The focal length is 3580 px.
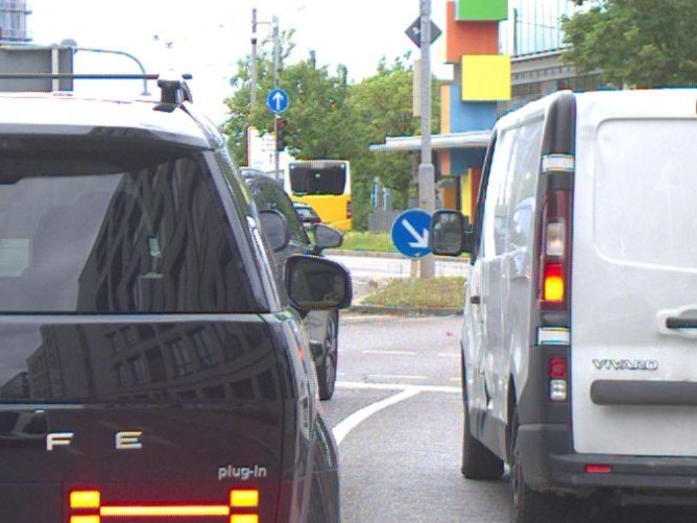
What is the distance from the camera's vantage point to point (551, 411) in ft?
48.3

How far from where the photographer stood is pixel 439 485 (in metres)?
18.3

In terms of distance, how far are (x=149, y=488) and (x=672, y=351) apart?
7.30m

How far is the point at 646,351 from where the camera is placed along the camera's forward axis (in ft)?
47.1

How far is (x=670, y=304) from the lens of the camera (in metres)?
14.4

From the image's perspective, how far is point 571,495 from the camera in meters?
14.4

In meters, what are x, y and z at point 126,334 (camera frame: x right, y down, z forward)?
(-0.46, 0.15, 7.37)

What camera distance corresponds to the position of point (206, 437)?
24.5 feet

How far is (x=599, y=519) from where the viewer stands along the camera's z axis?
48.9ft

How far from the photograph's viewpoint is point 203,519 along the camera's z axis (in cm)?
732

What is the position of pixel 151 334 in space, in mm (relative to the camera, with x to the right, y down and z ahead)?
(-405, 150, 7344)

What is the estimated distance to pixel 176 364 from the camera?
24.2 ft

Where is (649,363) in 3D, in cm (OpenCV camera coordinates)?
(120, 41, 1439)
